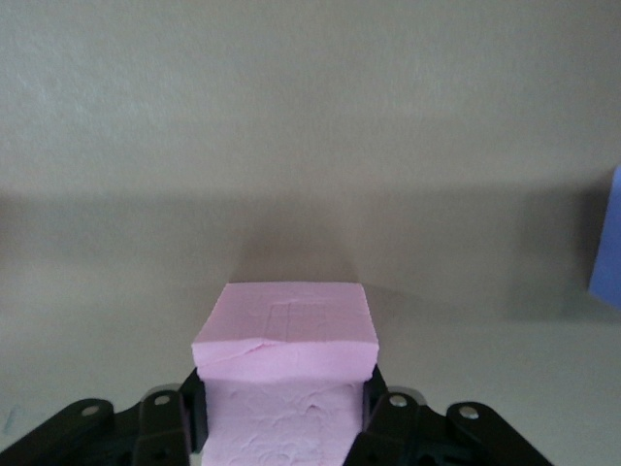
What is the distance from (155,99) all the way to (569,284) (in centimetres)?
20.4

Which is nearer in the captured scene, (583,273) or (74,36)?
(74,36)

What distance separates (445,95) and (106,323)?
0.617 feet

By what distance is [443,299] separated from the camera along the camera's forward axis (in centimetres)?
17.6

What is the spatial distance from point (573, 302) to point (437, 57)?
130mm

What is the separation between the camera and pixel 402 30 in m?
0.151

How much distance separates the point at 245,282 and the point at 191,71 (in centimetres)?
9.4

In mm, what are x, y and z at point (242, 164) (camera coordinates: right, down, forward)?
(-31, -32, 164)

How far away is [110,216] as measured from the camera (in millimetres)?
170

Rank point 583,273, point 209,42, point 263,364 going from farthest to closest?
1. point 583,273
2. point 209,42
3. point 263,364

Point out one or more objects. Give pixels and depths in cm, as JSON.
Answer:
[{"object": "pink block", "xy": [285, 335], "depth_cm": 12.7}]

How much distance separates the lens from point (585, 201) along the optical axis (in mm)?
166

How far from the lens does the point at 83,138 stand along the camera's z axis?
0.162 metres

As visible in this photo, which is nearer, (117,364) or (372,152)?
(372,152)

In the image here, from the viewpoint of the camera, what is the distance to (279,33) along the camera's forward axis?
152 millimetres

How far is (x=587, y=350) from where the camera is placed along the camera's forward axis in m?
0.182

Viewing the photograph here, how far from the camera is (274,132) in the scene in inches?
6.33

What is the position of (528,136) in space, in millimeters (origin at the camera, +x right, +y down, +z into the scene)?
(92, -43, 160)
